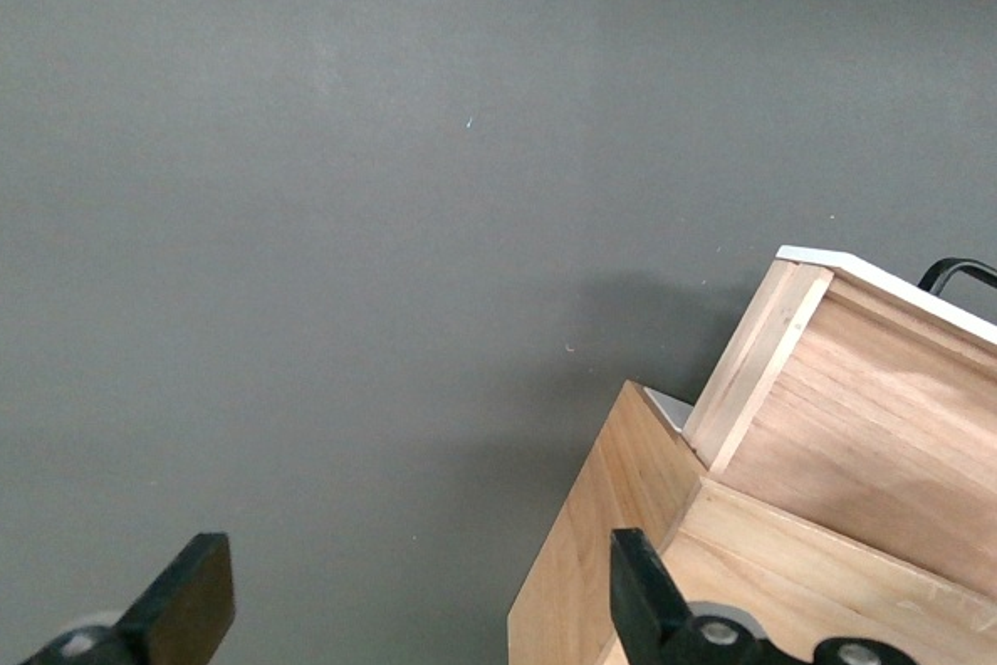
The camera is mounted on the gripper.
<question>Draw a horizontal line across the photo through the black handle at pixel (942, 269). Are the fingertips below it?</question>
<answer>Yes.</answer>
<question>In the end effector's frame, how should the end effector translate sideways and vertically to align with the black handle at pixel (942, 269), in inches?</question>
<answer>Move 11.7 inches to the right and 3.0 inches up.</answer>
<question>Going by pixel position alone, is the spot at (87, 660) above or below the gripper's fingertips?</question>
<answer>In the shot, the spot at (87, 660) is below the gripper's fingertips.</answer>
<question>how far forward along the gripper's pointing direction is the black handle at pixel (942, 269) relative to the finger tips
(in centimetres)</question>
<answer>Roughly 23.1 centimetres.</answer>
